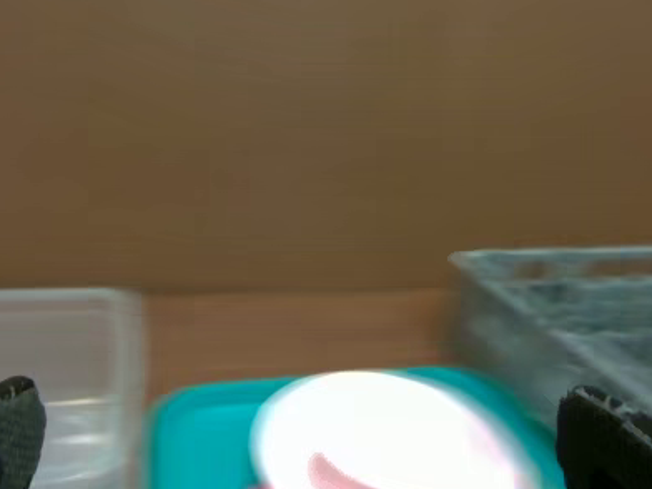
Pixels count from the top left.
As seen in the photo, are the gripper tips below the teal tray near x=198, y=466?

No

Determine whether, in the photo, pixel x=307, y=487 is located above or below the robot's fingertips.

Below

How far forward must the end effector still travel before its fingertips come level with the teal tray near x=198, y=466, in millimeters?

194 mm

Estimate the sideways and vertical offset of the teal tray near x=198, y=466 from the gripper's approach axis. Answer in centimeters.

Left by 7.4 cm, down by 25.6 cm

